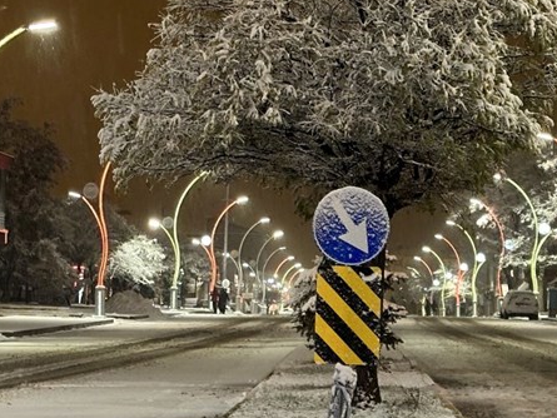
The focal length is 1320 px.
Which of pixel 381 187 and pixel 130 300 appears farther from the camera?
pixel 130 300

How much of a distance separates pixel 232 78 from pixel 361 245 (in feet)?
11.6

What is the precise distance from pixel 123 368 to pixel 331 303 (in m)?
15.2

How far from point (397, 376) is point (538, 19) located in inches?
345

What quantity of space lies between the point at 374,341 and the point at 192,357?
19.6m

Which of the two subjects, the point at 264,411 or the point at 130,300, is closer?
the point at 264,411

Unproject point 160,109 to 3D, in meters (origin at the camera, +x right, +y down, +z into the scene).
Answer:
(-1.34, -1.14, 15.28)

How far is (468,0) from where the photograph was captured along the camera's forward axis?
14615 mm

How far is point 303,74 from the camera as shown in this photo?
1499cm

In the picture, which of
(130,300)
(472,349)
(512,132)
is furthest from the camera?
(130,300)

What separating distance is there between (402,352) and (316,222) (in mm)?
21878

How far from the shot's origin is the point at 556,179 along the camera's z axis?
76.3m

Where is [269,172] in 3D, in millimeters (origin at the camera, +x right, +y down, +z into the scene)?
(-108, -475, 17073)

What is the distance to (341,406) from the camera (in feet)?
36.0

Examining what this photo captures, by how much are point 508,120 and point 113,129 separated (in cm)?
461

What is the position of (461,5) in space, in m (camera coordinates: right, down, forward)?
(2.02, -2.25, 14.51)

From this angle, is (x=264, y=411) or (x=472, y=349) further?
(x=472, y=349)

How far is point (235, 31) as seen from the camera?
14.7m

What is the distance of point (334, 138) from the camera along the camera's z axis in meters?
15.3

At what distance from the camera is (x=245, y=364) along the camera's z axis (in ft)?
90.8

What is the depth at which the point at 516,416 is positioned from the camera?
53.4ft

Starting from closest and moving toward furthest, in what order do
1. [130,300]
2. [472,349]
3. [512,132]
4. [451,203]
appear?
[512,132]
[451,203]
[472,349]
[130,300]

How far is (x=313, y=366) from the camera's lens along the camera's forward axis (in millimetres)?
24698
